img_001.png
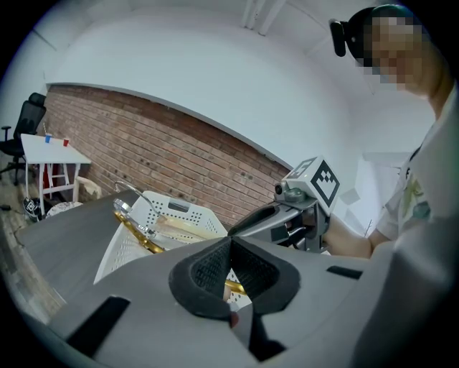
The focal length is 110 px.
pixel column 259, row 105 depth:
27.3 in
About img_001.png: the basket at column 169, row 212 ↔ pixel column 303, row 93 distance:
54.7 in
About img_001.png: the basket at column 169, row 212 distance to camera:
14.0 in
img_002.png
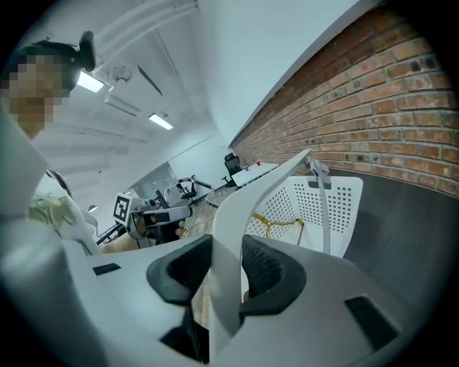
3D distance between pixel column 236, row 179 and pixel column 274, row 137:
32.6 in
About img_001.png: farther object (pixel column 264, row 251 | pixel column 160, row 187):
pixel column 160, row 187
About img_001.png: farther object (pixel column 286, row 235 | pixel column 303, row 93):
pixel column 303, row 93
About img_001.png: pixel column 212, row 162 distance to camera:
32.3 in
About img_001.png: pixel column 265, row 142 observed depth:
29.3 in
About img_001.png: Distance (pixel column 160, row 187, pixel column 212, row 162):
17.8 in
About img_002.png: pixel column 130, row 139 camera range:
117.0 in
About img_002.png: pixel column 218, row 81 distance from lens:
50.5 in
